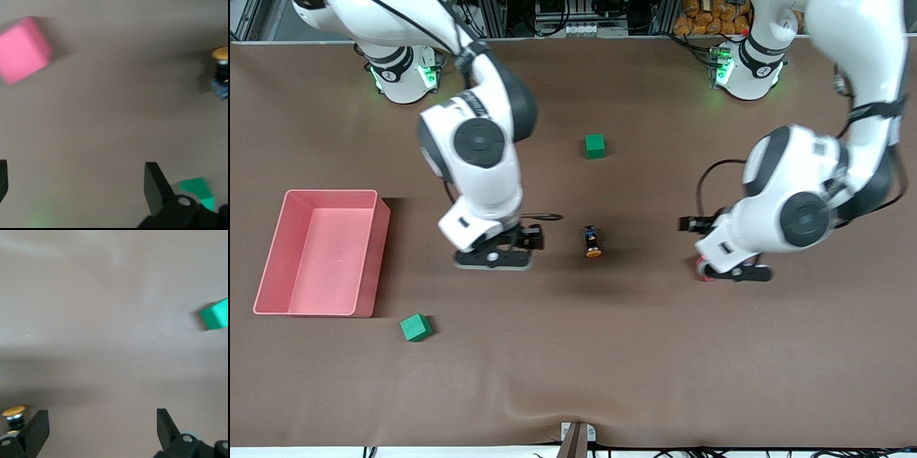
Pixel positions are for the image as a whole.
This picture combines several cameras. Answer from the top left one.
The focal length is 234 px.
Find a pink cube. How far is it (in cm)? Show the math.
Pixel: (17, 50)
Edges: (4, 31), (32, 73)
Size in the image = √((32 − 4)² + (73 − 31)²) = 50 px
Actual size ≈ 6.1 cm
Depth = focal length × actual size / size in the image = 234 × 6.1 / 50 = 28.5 cm
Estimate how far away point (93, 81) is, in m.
0.379
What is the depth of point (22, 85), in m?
0.374
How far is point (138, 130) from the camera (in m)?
0.429
